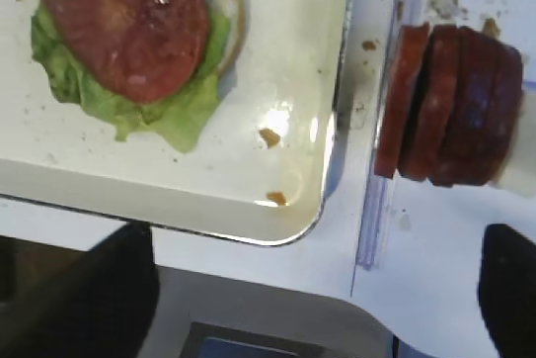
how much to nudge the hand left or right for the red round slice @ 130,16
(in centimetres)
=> left by 8.1 cm
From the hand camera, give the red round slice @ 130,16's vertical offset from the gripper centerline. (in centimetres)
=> up by 4.2 cm
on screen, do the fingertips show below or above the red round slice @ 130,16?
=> below
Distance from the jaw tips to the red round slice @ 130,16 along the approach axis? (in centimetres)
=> approx. 11.6 cm
